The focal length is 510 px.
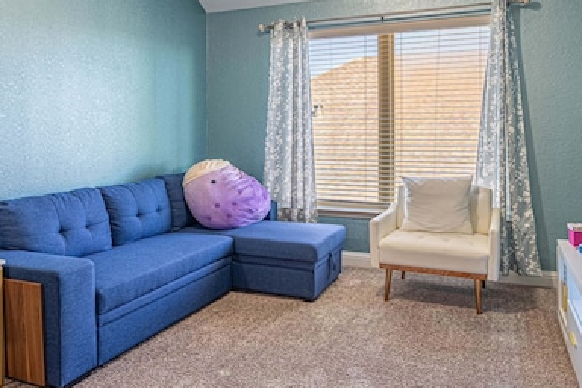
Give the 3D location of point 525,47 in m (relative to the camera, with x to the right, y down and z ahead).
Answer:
(1.77, -1.11, 3.75)

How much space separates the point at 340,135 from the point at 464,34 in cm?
134

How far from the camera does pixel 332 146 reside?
15.0 ft

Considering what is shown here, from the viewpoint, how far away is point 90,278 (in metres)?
2.44

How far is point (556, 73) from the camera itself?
369cm

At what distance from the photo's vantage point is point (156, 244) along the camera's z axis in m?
3.36

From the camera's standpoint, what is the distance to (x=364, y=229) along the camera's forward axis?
4443 mm

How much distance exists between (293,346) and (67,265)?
1247 millimetres

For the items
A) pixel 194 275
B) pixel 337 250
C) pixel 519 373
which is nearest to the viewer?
pixel 519 373

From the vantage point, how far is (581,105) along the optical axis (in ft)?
12.0

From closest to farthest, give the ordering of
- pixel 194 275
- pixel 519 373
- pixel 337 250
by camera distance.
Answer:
pixel 519 373 → pixel 194 275 → pixel 337 250

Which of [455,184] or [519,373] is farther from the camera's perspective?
[455,184]

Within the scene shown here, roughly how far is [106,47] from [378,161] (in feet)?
7.82

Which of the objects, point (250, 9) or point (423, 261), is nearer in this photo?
point (423, 261)

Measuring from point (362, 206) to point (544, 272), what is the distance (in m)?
1.51

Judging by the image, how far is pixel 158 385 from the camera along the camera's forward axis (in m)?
2.42

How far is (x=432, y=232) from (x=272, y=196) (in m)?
1.54

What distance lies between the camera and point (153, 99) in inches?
162

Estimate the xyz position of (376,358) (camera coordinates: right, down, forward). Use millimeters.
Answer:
(441, 840, 2688)

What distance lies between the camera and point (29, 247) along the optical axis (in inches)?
106

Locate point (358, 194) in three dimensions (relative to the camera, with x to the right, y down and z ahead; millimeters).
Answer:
(604, 0, 4555)

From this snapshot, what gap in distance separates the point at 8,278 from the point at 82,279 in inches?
13.7
